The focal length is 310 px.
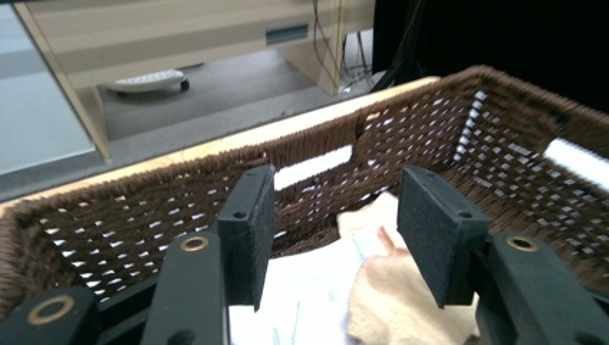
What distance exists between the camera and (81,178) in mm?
1242

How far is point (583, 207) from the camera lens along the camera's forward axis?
25.5cm

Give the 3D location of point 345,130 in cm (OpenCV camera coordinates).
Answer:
(3.3, -3.4, 25.2)

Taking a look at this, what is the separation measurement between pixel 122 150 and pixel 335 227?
4.645 ft

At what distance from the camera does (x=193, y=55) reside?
1.305 m

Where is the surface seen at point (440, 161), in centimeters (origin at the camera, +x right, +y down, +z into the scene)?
(15.1, -1.2, 34.8)

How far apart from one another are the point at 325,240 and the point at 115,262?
0.542 ft

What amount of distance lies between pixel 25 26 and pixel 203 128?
0.719 metres

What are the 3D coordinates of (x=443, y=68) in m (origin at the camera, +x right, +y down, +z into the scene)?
(0.622, -0.470, 1.396)

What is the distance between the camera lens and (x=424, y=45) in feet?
4.584

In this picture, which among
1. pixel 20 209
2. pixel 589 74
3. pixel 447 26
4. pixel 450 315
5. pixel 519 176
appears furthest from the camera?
pixel 447 26

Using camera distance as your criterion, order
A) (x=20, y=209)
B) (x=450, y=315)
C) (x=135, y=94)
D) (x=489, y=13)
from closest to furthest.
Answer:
(x=20, y=209)
(x=450, y=315)
(x=489, y=13)
(x=135, y=94)

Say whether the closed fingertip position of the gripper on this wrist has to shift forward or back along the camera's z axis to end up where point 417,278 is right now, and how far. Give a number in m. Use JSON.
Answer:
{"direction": "forward", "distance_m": 0.098}

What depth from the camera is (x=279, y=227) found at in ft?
0.893

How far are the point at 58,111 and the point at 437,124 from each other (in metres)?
1.366

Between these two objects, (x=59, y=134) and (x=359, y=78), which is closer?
(x=59, y=134)

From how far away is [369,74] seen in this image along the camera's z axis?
182.4 cm

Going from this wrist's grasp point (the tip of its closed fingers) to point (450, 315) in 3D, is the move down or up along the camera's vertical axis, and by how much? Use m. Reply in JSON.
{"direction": "down", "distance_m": 0.086}

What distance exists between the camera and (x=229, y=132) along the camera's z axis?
59.39 inches

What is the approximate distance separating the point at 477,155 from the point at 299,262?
0.718 ft

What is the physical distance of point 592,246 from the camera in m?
0.258

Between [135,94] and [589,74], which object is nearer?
[589,74]

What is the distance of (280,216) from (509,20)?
1.245 m

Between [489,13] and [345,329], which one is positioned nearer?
[345,329]

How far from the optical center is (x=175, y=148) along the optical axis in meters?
1.416

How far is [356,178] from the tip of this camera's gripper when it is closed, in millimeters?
178

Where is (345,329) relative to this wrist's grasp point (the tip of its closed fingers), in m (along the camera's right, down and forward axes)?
(0.015, 0.089, 0.078)
